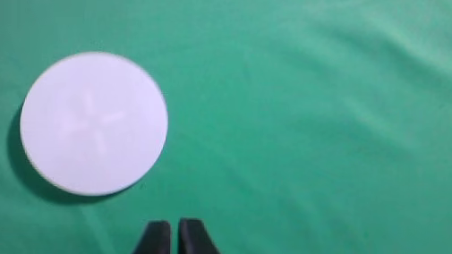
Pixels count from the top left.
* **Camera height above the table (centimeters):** 35
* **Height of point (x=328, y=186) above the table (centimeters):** 0
